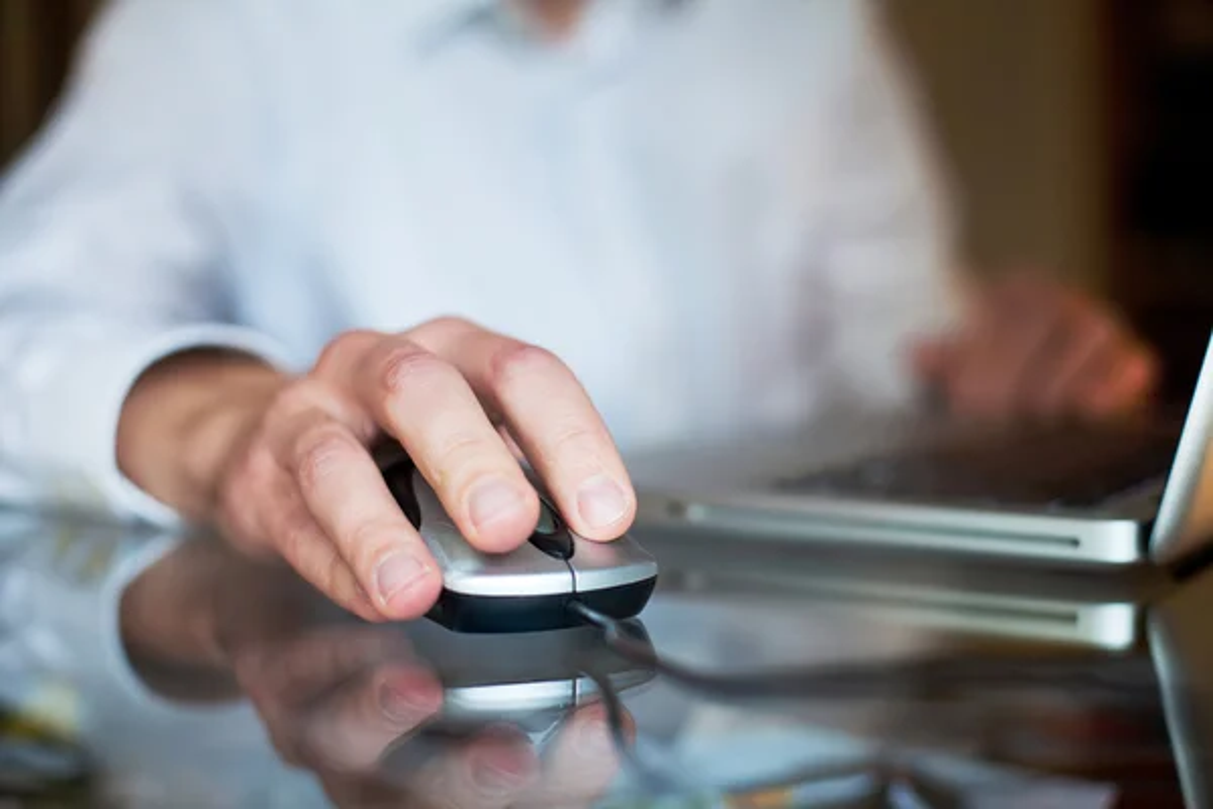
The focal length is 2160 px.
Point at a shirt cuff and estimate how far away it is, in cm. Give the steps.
Position in the image: (100, 407)
Edge pixels: (43, 484), (219, 324)
Apparent size = sqrt((219 - 43)^2 + (484 - 324)^2) = 238 px
Actual size: about 8.7 cm
Depth = focal length * actual size / apparent size = 2160 * 8.7 / 238 = 79.0 cm
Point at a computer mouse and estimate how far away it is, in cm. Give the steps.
Position in the image: (522, 569)
Edge pixels: (389, 488), (645, 603)
Apparent size = sqrt((645 - 389)^2 + (603 - 488)^2) = 281 px
Actual size: about 7.0 cm
Depth = focal length * actual size / apparent size = 2160 * 7.0 / 281 = 53.8 cm
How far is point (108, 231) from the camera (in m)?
0.970
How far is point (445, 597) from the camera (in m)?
0.533
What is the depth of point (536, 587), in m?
0.531
